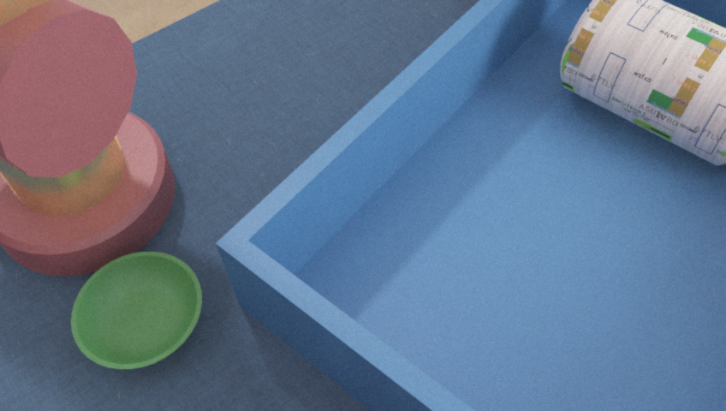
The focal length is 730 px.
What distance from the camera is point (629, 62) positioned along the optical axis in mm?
469

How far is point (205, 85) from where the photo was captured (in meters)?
0.56

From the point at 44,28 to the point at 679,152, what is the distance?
0.41 meters

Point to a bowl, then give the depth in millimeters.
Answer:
(136,310), 450 millimeters

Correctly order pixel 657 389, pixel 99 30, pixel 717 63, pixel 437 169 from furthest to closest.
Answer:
pixel 437 169 > pixel 717 63 > pixel 657 389 > pixel 99 30

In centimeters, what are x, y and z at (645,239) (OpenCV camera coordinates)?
(18.2, 2.2, 46.7)

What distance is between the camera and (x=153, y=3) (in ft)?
2.94

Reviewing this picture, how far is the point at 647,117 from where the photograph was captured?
480 mm

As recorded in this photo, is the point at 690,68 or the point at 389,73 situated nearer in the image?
the point at 690,68

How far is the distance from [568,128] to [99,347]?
0.35 m

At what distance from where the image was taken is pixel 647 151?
50.7cm

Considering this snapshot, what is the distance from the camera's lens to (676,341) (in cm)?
42.6

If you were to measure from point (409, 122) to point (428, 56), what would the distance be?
0.146 feet

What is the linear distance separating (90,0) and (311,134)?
0.46 meters

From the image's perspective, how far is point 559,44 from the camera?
0.57 m

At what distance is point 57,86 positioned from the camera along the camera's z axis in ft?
1.21

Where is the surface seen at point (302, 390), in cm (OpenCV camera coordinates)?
(-3.5, 10.7, 42.1)

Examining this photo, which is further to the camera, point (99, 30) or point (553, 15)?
point (553, 15)
